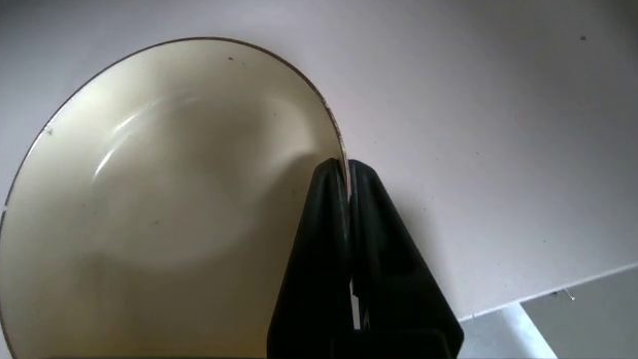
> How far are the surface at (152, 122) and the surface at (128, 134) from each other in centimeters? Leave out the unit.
1.5
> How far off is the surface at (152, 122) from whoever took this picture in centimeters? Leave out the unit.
18.2
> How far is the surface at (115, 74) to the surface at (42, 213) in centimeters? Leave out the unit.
7.6
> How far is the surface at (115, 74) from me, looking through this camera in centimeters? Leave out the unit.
16.7
